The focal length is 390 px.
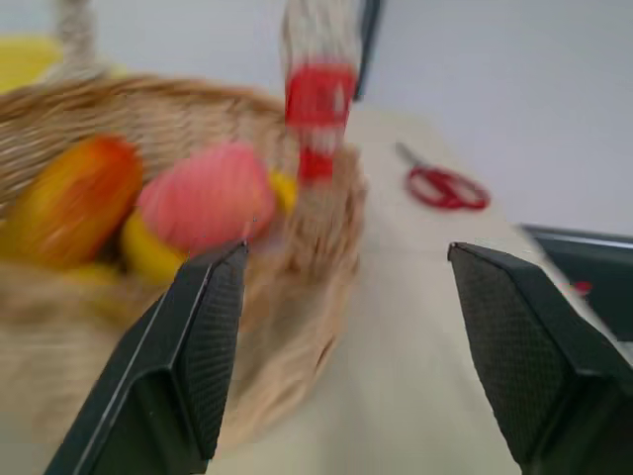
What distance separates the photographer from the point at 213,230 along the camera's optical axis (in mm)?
199

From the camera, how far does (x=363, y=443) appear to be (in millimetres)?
181

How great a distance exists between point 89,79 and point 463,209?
0.351 m

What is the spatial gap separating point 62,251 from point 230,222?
8.5cm

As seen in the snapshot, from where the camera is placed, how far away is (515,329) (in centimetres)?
7.0

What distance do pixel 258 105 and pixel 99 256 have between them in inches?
5.34

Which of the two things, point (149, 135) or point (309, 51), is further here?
point (149, 135)

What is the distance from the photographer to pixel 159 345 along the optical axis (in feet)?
0.197

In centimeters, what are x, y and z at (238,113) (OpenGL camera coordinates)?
(-4.9, 8.3, -26.2)

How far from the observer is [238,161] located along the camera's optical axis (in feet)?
0.693

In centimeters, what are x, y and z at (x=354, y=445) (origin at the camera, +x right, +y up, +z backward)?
(2.0, -9.7, -17.9)

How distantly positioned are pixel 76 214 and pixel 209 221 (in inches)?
2.77

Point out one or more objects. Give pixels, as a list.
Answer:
- basket (306, 287)

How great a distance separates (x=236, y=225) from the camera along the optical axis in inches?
7.91

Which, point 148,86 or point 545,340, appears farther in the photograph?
point 148,86

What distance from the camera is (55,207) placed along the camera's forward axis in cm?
19.7

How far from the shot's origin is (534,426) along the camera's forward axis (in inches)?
2.55

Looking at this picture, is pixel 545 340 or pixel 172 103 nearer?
pixel 545 340
